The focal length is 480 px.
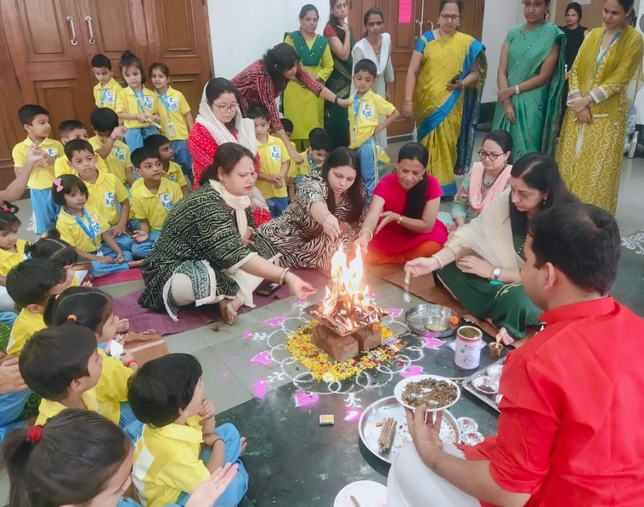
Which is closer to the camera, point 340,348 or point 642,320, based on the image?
point 642,320

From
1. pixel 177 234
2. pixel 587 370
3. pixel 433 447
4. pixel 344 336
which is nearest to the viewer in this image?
pixel 587 370

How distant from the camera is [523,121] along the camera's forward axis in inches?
201

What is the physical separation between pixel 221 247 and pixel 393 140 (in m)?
6.56

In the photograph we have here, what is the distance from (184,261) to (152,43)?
4.07 meters

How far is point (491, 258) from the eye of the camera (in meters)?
3.12

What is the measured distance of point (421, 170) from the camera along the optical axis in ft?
11.9

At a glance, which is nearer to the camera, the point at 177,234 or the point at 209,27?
the point at 177,234

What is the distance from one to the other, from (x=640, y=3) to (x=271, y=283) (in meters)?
7.21

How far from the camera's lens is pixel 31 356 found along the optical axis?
1.73 m

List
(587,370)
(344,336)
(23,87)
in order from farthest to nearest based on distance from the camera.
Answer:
(23,87), (344,336), (587,370)

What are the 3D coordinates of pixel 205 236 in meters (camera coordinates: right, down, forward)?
(-0.75, -0.11, 3.08)

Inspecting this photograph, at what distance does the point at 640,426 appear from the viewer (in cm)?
116

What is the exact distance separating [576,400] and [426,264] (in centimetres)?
188

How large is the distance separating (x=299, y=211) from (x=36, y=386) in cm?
246

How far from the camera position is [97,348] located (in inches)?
76.5

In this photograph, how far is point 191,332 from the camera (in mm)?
3211

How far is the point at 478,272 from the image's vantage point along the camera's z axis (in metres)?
3.08

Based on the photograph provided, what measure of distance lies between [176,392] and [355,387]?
3.94ft

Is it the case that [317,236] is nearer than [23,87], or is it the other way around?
[317,236]

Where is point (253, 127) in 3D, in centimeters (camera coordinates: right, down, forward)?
(-64, -118, 447)

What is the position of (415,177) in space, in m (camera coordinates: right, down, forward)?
(0.71, -0.58, 3.64)

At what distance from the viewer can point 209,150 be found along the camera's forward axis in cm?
402
